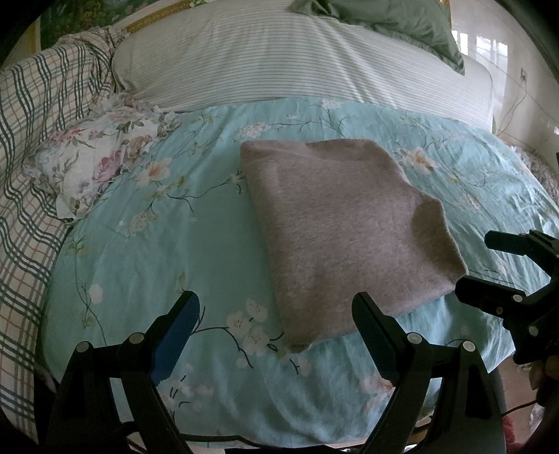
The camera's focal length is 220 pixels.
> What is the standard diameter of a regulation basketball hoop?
18 inches (about 46 centimetres)
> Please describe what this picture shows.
A folded piece of greyish-pink fabric lies on a bed with a floral sheet and several pillows, with black gripper parts visible in the foreground.
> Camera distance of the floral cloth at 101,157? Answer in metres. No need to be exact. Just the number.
0.36
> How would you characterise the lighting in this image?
The scene is brightly lit, and the bedding is clearly visible.
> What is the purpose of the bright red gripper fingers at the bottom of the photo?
The gripper fingers at the bottom are black, not red, and appear intended for grasping objects.
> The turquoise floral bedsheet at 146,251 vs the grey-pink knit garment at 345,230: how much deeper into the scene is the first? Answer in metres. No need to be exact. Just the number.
0.05
